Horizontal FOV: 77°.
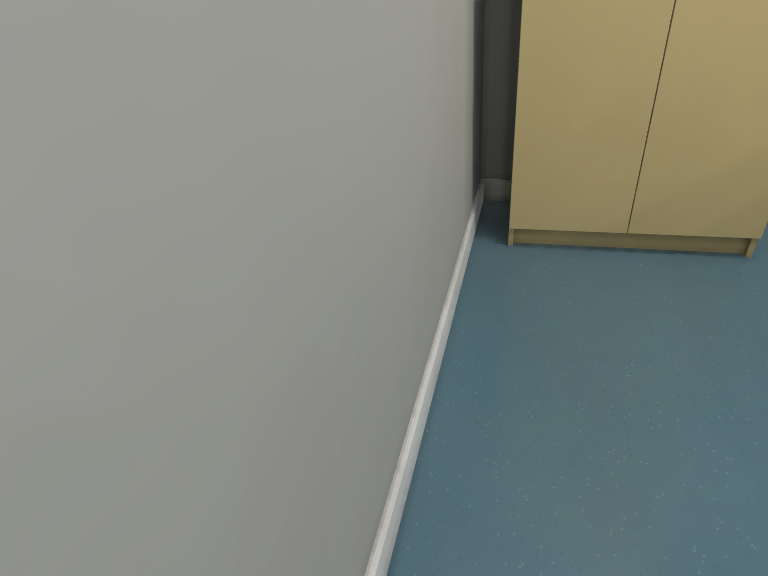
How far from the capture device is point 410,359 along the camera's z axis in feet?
3.296

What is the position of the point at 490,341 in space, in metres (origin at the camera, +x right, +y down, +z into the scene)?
(0.308, 0.154, 1.392)

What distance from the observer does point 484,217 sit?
81.46 inches

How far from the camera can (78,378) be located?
24.1 centimetres

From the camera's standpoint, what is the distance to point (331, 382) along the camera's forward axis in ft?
1.895

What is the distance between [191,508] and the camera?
337 millimetres

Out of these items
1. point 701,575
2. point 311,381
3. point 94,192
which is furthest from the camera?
point 701,575

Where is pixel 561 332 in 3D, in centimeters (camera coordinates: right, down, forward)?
(51.4, 12.9, 139.7)

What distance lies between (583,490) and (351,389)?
62.3cm

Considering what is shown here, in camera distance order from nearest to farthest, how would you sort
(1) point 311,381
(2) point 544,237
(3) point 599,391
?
(1) point 311,381 < (3) point 599,391 < (2) point 544,237

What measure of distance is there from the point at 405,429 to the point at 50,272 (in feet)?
2.843

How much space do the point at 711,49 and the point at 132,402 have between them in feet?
5.438

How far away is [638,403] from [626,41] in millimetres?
1008

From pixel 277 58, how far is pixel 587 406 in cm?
106.8

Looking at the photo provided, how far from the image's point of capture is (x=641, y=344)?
52.18 inches

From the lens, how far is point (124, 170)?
0.849 feet

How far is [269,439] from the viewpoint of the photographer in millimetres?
439

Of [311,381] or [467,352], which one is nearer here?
[311,381]

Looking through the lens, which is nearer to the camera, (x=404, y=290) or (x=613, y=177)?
(x=404, y=290)

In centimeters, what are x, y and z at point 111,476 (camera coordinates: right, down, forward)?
(-15.0, 10.4, 26.6)

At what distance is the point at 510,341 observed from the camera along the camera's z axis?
54.50 inches

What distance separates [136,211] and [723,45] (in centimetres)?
162.4

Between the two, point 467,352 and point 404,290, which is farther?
point 467,352
